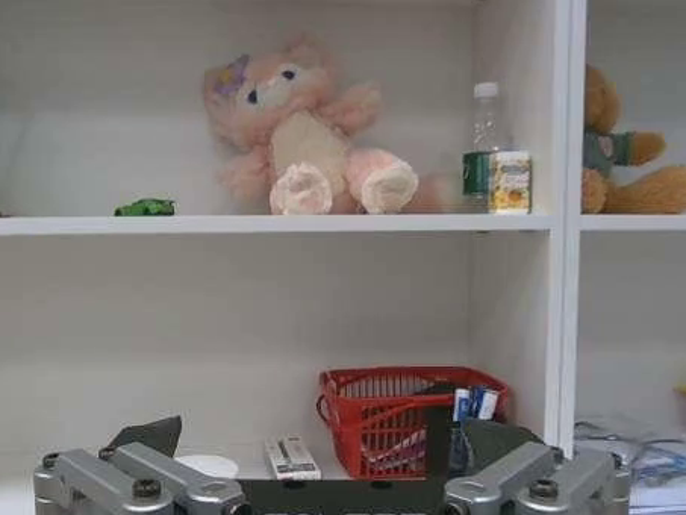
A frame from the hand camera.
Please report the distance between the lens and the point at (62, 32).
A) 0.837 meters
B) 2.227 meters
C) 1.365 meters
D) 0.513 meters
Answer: A
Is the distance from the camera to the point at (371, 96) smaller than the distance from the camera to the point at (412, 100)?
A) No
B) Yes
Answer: B
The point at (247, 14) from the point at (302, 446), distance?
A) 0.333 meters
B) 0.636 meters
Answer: B
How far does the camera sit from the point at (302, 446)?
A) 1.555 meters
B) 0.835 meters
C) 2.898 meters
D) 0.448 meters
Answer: B
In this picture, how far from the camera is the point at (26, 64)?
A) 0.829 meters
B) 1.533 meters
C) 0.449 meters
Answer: A
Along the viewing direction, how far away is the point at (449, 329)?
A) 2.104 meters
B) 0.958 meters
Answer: B
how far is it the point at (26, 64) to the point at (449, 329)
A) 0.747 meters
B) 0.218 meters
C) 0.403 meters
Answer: A
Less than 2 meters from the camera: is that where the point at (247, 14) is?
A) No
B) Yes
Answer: B
